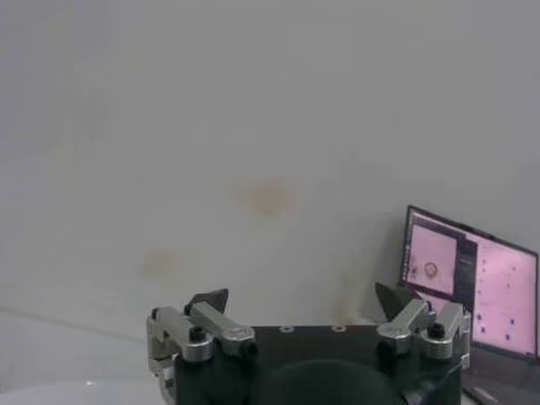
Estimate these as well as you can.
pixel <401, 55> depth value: 757 millimetres
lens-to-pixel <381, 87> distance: 751 millimetres
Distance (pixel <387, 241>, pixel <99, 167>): 581 millimetres
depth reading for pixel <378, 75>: 749 millimetres
